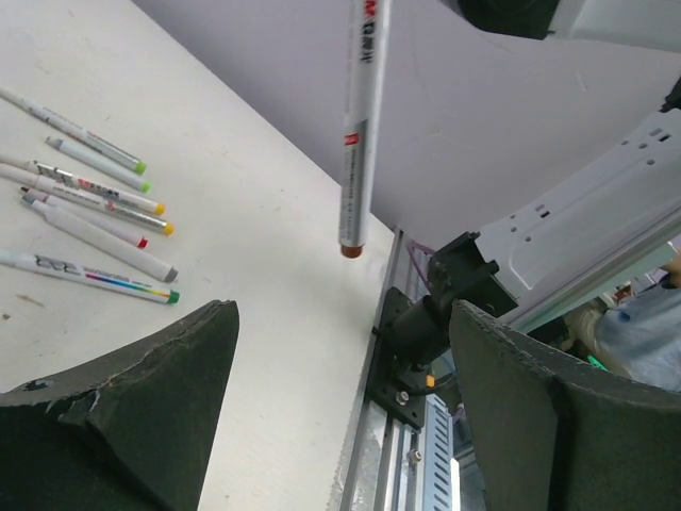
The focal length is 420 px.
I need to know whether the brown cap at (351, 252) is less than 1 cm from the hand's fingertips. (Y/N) N.
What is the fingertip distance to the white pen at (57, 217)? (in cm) 24.4 cm.
